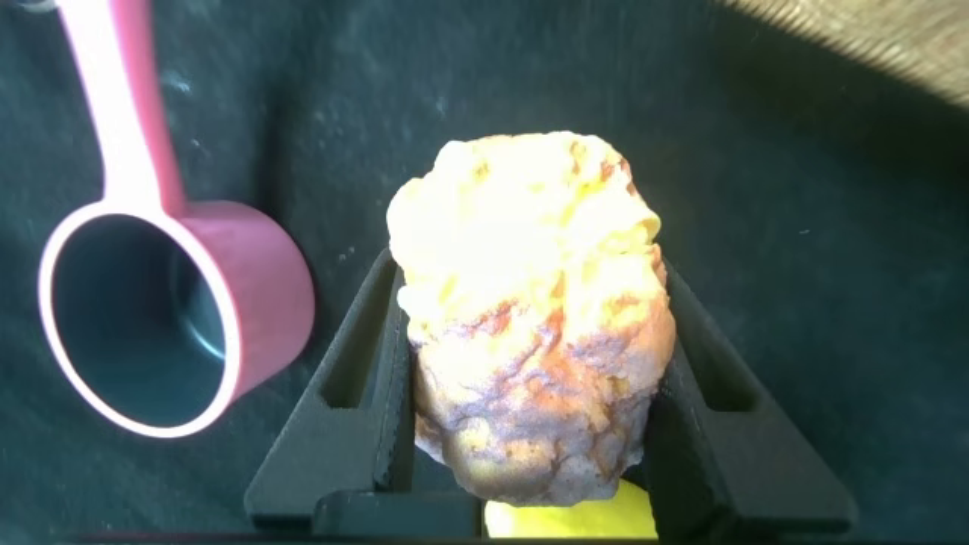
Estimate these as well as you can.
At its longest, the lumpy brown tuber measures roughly 8 cm.
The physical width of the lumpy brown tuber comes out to 5 cm.
